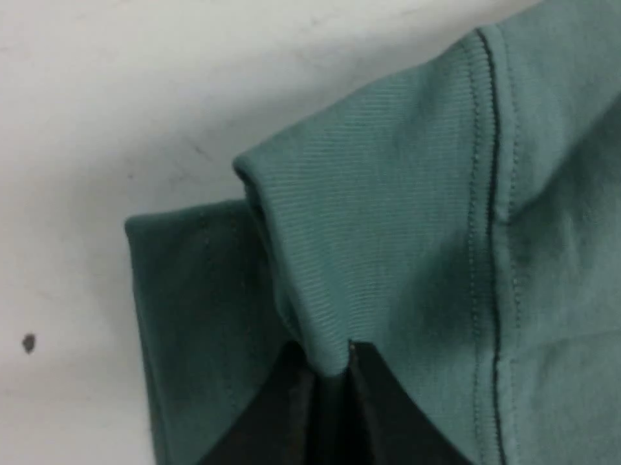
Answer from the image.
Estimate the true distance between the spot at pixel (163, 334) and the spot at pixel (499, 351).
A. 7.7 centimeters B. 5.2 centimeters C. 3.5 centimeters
A.
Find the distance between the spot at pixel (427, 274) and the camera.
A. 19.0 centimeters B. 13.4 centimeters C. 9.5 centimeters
B.
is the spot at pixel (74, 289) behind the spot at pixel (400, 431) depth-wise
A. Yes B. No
A.
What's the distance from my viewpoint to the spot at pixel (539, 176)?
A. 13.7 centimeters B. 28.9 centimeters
A.
